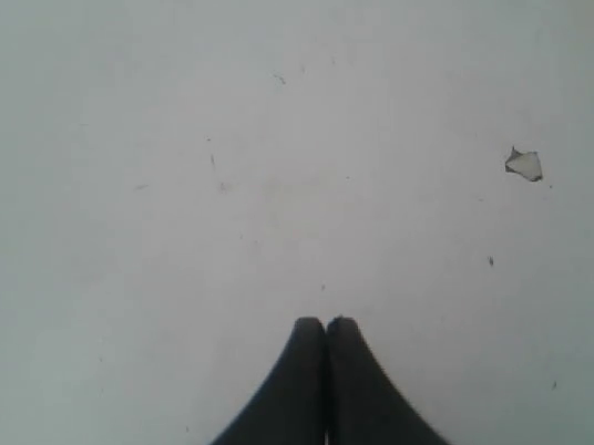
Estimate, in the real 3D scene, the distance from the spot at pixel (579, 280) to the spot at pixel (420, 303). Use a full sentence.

The direct distance between the spot at pixel (579, 280) and the spot at pixel (420, 303) works out to 8.0 cm.

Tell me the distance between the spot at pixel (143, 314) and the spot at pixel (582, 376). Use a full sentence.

The estimated distance from the spot at pixel (582, 376) to the spot at pixel (143, 314) is 17.9 cm.

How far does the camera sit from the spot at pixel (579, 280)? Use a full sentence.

From the lens, the spot at pixel (579, 280) is about 25.0 cm away.

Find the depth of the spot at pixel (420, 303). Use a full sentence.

Relative to the camera, the spot at pixel (420, 303) sits at a depth of 23.2 cm.

